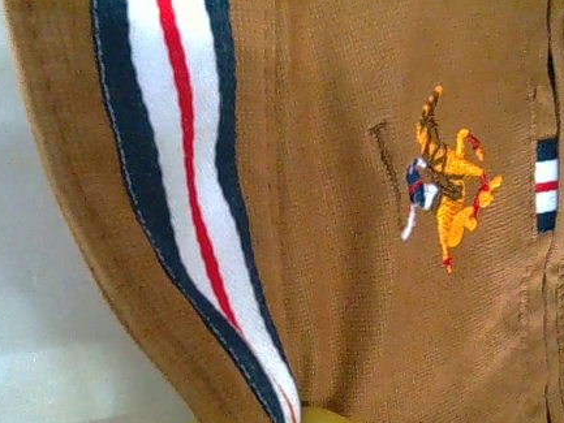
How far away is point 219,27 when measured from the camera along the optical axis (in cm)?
8.0

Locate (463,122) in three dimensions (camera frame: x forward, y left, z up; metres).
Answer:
(0.118, -0.041, 0.020)

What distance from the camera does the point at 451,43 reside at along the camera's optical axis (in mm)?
115

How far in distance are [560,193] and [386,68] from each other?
0.227 feet

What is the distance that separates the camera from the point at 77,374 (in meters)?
0.08

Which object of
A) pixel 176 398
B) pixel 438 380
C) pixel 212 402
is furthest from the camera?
pixel 438 380

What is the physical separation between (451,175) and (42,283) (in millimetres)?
87

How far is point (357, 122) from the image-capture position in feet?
0.33

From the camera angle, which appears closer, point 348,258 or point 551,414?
point 348,258

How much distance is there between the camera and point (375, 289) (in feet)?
0.35

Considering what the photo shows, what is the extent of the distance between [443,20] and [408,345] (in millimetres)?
70

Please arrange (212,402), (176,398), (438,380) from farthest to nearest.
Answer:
(438,380), (176,398), (212,402)

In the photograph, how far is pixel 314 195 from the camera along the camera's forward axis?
0.323ft

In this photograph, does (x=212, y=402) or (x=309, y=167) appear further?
(x=309, y=167)

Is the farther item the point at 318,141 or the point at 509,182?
the point at 509,182

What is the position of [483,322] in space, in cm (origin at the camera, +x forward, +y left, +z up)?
(12.7, -5.0, -2.8)

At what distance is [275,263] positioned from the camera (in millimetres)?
92

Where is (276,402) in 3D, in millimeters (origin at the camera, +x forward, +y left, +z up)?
(67, 1, -26)

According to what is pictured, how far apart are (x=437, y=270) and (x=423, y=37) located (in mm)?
50

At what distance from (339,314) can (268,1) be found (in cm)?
5.9

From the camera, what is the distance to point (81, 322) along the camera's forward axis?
8.0 centimetres

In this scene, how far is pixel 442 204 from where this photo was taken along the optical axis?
0.379 feet

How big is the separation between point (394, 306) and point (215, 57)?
2.45 inches
